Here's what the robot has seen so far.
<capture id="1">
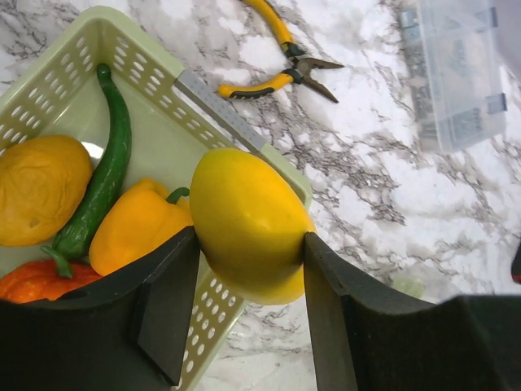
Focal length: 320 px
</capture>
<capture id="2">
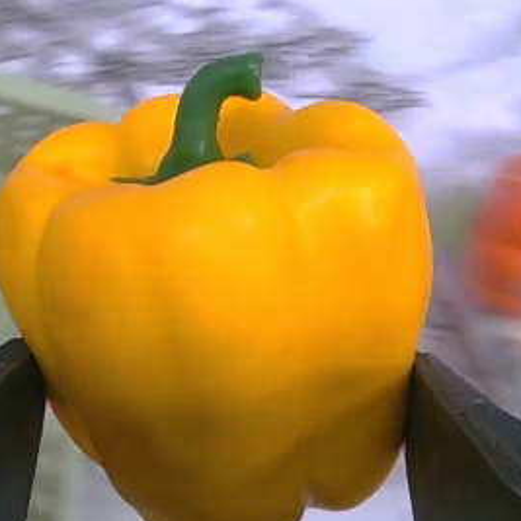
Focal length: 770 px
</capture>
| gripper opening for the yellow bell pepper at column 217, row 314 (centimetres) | 7.1 |
